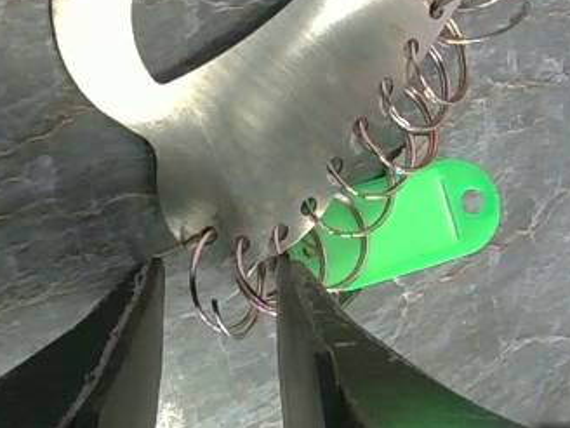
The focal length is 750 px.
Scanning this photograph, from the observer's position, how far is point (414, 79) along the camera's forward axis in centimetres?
17.1

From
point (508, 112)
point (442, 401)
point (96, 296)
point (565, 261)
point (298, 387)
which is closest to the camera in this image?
point (442, 401)

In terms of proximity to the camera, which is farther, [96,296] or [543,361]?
[543,361]

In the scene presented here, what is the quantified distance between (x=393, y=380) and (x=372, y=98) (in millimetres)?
85

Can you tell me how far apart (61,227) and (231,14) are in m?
0.050

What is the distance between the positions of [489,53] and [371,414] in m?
0.135

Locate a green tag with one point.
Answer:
(407, 220)

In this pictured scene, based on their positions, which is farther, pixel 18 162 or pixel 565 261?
pixel 565 261

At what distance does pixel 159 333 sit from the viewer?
0.127 metres

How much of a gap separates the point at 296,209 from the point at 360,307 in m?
0.047

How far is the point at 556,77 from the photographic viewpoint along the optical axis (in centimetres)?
21.3

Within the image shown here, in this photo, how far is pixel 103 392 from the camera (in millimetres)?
83

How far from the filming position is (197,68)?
0.136 m

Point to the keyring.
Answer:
[296, 100]

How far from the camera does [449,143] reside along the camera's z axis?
194 mm

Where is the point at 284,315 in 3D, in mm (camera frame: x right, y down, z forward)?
(0, 17, 131)

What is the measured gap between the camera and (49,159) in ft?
0.419

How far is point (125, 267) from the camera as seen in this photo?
0.479 ft

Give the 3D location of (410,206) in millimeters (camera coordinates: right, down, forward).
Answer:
(27, -2, 169)
